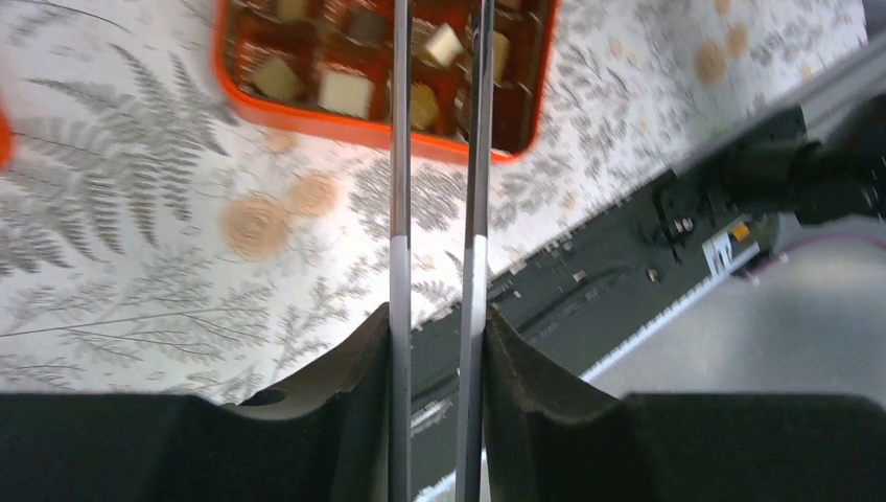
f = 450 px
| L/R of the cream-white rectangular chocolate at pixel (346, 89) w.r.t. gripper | left |
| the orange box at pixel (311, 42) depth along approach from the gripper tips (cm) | 17.8 |
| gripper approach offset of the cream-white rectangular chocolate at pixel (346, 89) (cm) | 16.6 |
